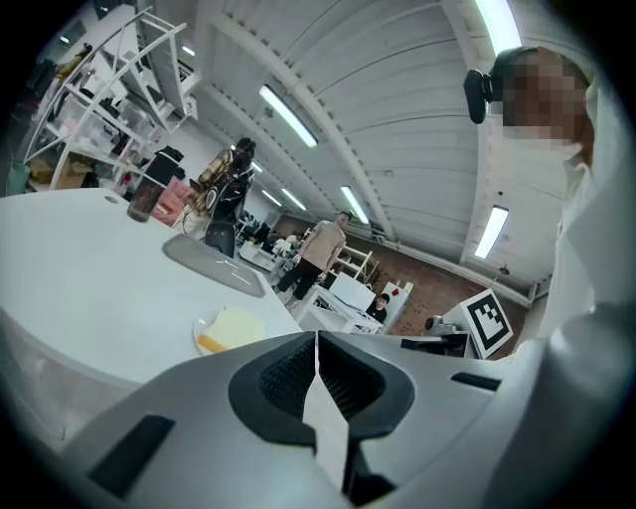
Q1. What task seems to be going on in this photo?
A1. A gripper appears to be holding a thin, pale item between its jaws beside a white table.

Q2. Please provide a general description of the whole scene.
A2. The photo shows a large indoor workspace with a pale ribbed ceiling, bright strip lights and several people. A white table on the left holds a few items, while a grey gripper with black jaws fills the foreground. A white metal shelving unit stands at the upper left, and a black-and-white square marker is visible at the right.

Q3. Which is further off, pixel (295, 271) or pixel (290, 199)?
A3. pixel (290, 199)

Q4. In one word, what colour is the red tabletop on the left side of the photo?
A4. White

Q5. Distance of the point @ (232, 327) from camera < 0.5 metres?
A5. Yes.

Q6. what depth is pixel (350, 295) at
Measure in meters. Number only.
A6. 1.4

